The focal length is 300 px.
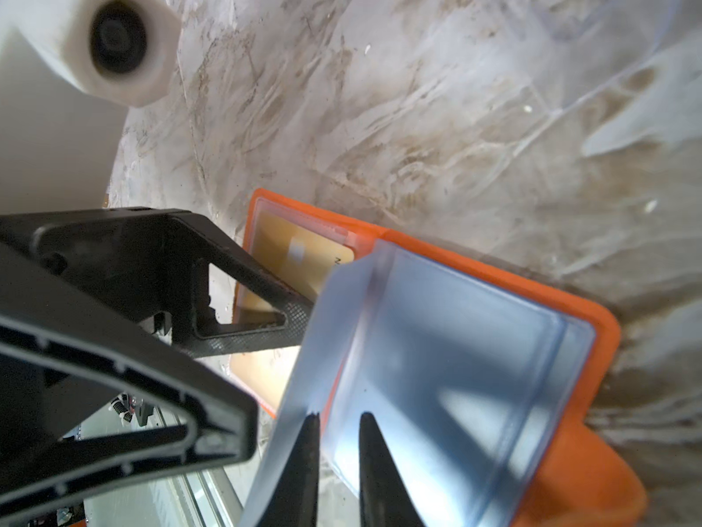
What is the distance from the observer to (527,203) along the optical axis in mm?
92

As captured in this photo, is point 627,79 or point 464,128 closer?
point 627,79

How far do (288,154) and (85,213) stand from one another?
9.8cm

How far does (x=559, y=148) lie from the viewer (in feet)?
0.285

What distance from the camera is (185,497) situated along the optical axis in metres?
0.257

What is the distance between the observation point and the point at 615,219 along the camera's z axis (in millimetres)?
79

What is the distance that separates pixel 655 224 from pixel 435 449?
0.281ft

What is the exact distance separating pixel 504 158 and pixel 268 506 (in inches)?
4.26

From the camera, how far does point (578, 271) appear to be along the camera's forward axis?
0.275 feet

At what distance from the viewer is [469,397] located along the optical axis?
3.72 inches

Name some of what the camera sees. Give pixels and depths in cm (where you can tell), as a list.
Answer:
- gold credit card (288, 255)
- open orange card holder (571, 456): 8.1 cm

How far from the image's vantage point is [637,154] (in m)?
0.076

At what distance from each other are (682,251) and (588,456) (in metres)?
0.053

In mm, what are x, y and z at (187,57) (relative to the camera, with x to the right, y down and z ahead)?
(-153, -179, 267)

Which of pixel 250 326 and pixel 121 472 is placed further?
pixel 250 326

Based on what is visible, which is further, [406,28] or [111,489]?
[406,28]

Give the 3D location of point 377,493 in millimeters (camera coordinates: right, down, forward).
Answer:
(6, 46, 64)

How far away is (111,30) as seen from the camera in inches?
3.35
